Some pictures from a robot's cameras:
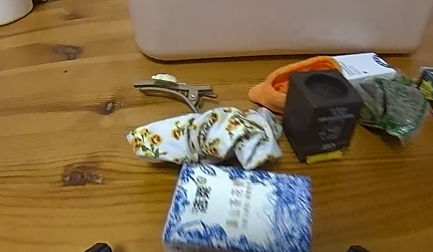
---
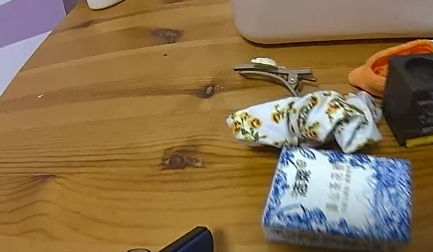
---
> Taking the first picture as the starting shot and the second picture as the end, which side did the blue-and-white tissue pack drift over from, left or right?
left
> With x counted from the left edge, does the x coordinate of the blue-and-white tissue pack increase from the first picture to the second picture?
yes
